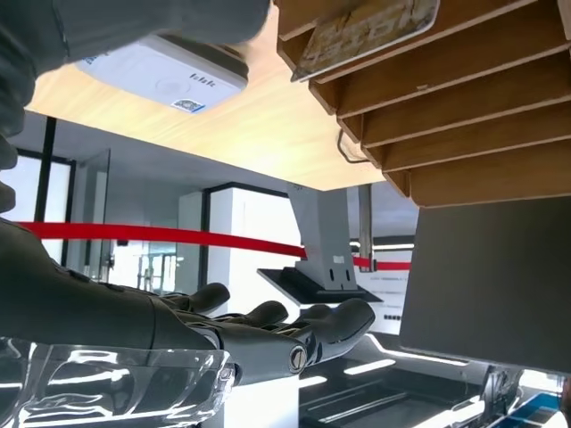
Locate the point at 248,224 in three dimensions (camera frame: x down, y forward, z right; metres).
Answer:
(0.093, 3.447, -0.334)

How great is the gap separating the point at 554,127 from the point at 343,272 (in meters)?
1.424

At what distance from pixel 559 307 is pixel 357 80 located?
0.582ft

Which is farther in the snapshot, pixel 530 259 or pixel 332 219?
pixel 332 219

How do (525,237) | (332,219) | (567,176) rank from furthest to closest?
1. (332,219)
2. (525,237)
3. (567,176)

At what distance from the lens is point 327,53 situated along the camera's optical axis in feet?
0.447

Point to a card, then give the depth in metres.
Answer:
[365,30], 0.130 metres

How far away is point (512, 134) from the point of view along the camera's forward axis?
184mm

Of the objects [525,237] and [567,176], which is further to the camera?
[525,237]

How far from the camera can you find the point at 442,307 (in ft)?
0.913

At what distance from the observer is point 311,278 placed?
153.9cm

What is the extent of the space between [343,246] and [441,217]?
4.266 ft

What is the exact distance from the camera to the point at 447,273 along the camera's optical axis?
0.289 meters

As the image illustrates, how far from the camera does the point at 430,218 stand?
1.062 feet

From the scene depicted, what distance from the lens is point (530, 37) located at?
0.475 feet

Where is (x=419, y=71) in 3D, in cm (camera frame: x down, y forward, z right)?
(-6.3, 17.3, 6.0)

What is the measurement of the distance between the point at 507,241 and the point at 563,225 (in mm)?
33

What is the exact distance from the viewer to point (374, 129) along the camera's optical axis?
0.691 feet

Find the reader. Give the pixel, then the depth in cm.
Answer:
(165, 72), 30.0 cm

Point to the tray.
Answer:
[485,99]
